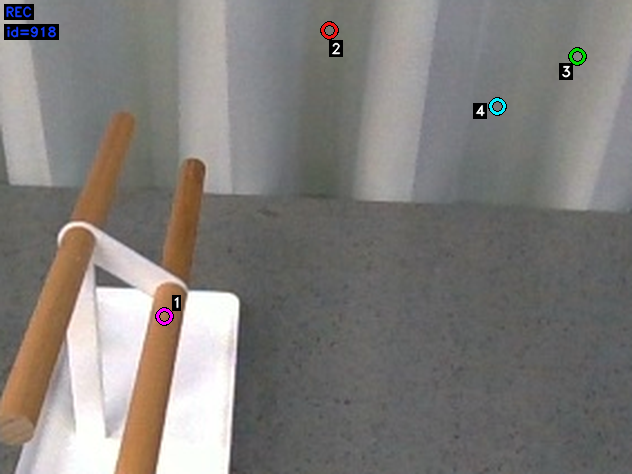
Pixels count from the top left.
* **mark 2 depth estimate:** 661 millimetres
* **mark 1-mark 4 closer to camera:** mark 1
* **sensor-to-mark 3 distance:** 678 millimetres
